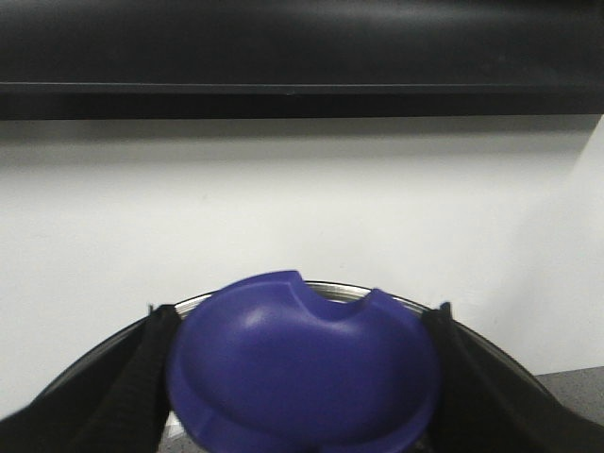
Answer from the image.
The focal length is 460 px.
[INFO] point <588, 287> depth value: 0.50 metres
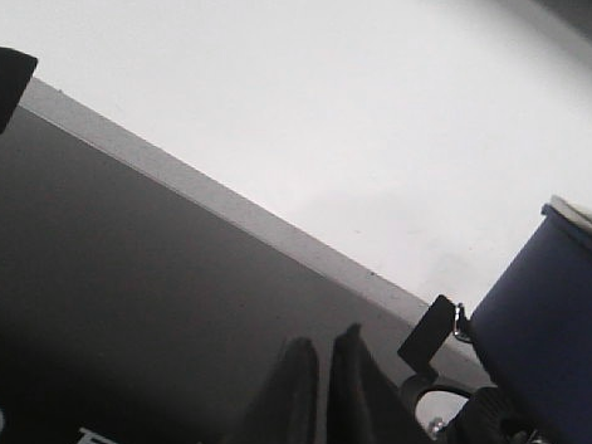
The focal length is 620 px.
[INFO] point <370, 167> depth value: 0.56 metres
